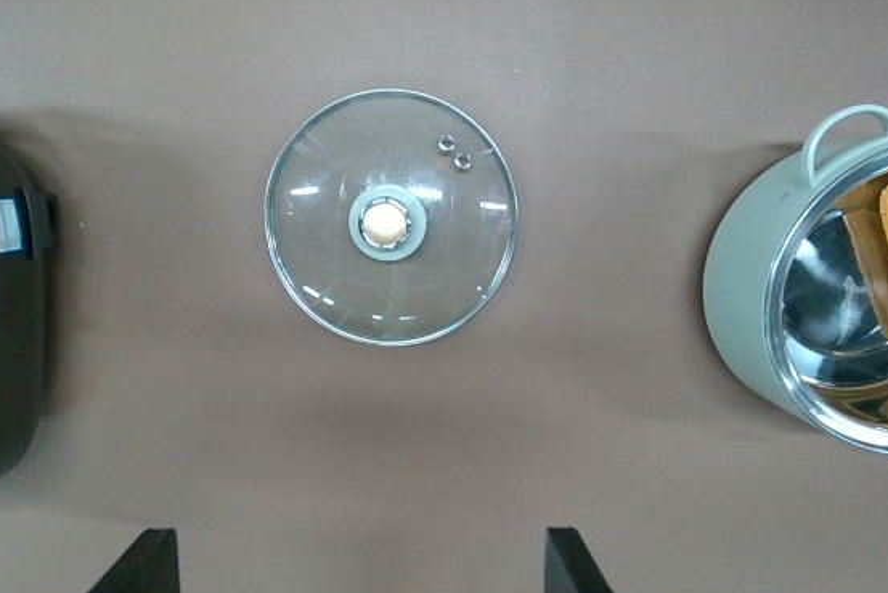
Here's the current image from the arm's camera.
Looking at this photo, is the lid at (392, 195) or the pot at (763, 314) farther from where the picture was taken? That's the lid.
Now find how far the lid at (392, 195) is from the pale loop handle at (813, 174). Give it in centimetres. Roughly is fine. ~33 cm
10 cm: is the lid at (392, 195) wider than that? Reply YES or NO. YES
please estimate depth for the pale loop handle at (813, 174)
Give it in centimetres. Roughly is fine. The depth is 45 cm.
